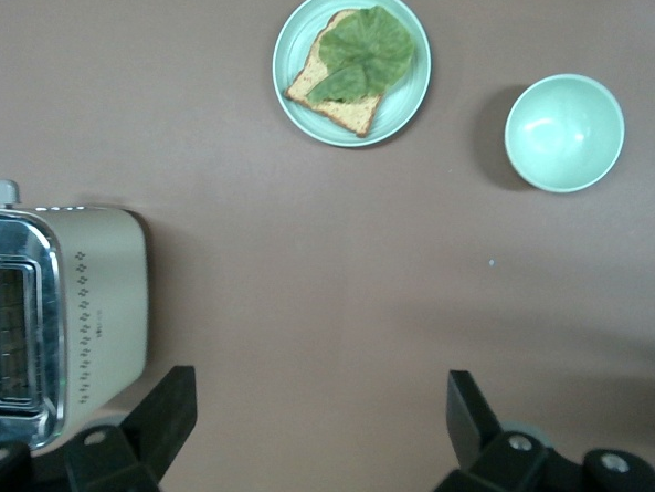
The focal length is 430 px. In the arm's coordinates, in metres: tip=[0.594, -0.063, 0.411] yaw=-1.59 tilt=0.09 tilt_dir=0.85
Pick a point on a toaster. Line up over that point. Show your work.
Toaster: pixel (70, 264)
Going straight down, the gripper lands at: (362, 267)
Offset right in the picture ≈ -0.296 m
Offset up in the picture ≈ 0.023 m
Picture right, in the arm's axes = (cos(yaw), sin(yaw)) = (cos(-1.59), sin(-1.59)) = (-0.019, -1.000)
Picture up, in the arm's axes = (-sin(yaw), cos(yaw)) = (1.000, -0.019)
Move = offset right * picture right + offset up * picture up = -0.296 * (-0.019, -1.000) + 0.023 * (1.000, -0.019) = (0.029, 0.296) m
Target = tip + move = (0.594, -0.063) + (0.029, 0.296) = (0.623, 0.233) m
Length of the move = sqrt(0.029^2 + 0.296^2) = 0.297 m
Lined up before the move (within 0.02 m)? 0.297 >= 0.02, so no
